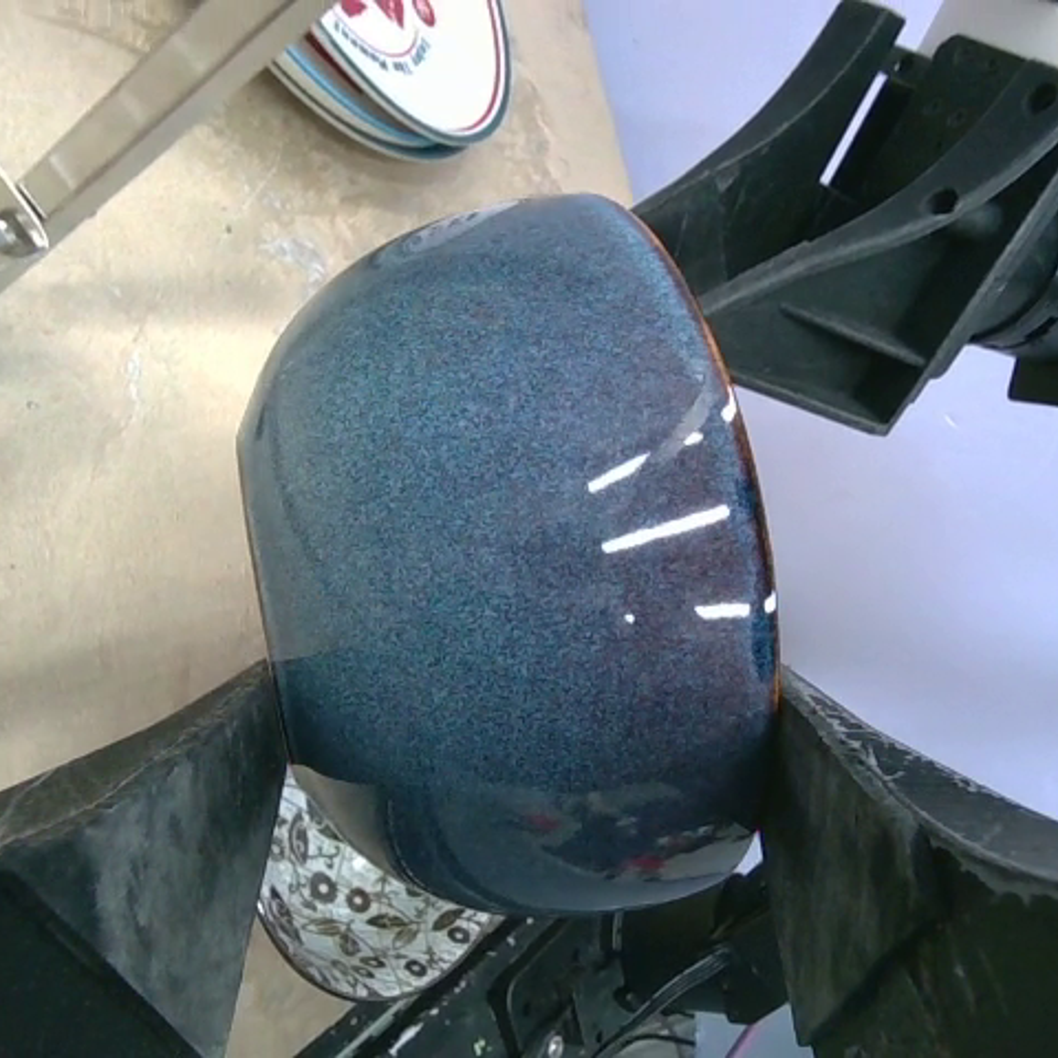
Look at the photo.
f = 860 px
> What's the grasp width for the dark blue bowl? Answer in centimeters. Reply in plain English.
roughly 7.0 cm
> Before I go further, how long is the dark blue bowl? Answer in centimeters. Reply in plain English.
11.0 cm.
